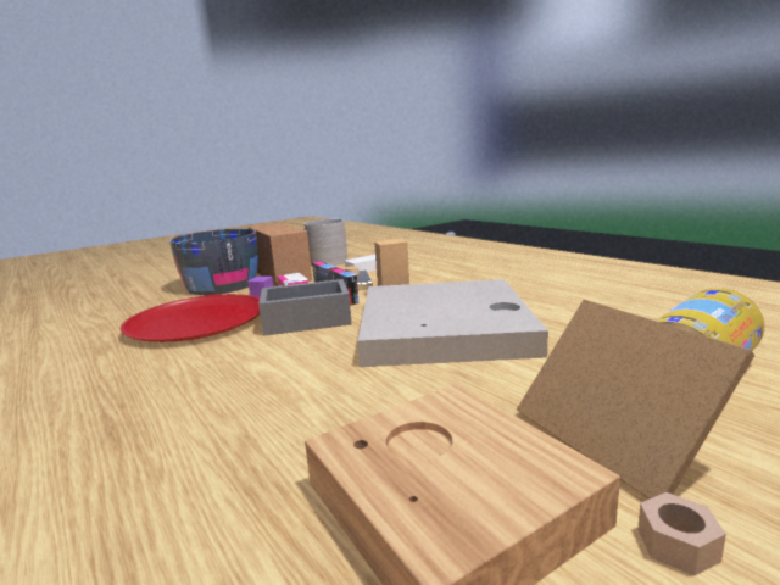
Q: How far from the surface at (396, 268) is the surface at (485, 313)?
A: 19 cm.
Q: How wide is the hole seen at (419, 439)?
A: 4 cm.
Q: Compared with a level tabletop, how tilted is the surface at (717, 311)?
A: 20 degrees.
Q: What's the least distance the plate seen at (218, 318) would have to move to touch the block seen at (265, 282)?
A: 2 cm.
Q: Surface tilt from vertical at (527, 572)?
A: 0 degrees.
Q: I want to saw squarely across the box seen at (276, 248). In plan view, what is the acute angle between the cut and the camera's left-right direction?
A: 28 degrees.
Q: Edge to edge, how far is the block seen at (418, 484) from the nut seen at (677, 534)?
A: 1 cm.
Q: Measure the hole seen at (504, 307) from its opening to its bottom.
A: 1 cm.
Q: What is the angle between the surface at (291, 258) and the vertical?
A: 0 degrees.
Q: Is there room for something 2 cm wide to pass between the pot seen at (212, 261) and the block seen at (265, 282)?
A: Yes.
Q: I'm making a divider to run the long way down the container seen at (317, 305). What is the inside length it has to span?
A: 9 cm.
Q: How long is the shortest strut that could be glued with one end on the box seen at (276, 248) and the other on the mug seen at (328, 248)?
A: 4 cm.
